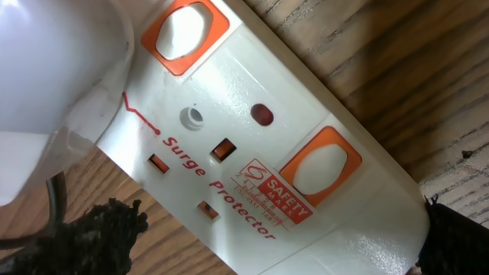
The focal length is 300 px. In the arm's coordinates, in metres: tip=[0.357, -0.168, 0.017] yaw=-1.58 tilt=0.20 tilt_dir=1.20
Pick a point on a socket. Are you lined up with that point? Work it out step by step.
Socket: pixel (255, 156)
Going straight down, the gripper lands at: (279, 217)
Error right in the picture ≈ -0.007 m
Error up in the picture ≈ 0.022 m
Picture right, in the arm's axes = (cos(yaw), sin(yaw)) = (cos(-1.58), sin(-1.58)) = (-0.009, -1.000)
Picture up, in the arm's axes = (-sin(yaw), cos(yaw)) = (1.000, -0.009)
Move = error right × picture right + error up × picture up = -0.007 × (-0.009, -1.000) + 0.022 × (1.000, -0.009) = (0.022, 0.007) m
Target = tip + move = (0.357, -0.168) + (0.022, 0.007) = (0.379, -0.161) m
Length of the move = √(0.022² + 0.007²) = 0.023 m
Lined up (within 0.02 m)? 0.023 ≥ 0.02, so no
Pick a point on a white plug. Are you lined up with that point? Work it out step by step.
White plug: pixel (36, 82)
Going straight down, the gripper lands at: (279, 217)
Error right in the picture ≈ -0.043 m
Error up in the picture ≈ 0.051 m
Picture right, in the arm's axes = (cos(yaw), sin(yaw)) = (cos(-1.58), sin(-1.58)) = (-0.009, -1.000)
Picture up, in the arm's axes = (-sin(yaw), cos(yaw)) = (1.000, -0.009)
Move = error right × picture right + error up × picture up = -0.043 × (-0.009, -1.000) + 0.051 × (1.000, -0.009) = (0.051, 0.043) m
Target = tip + move = (0.357, -0.168) + (0.051, 0.043) = (0.408, -0.125) m
Length of the move = √(0.051² + 0.043²) = 0.067 m
Lined up (within 0.02 m)? 0.067 ≥ 0.02, so no
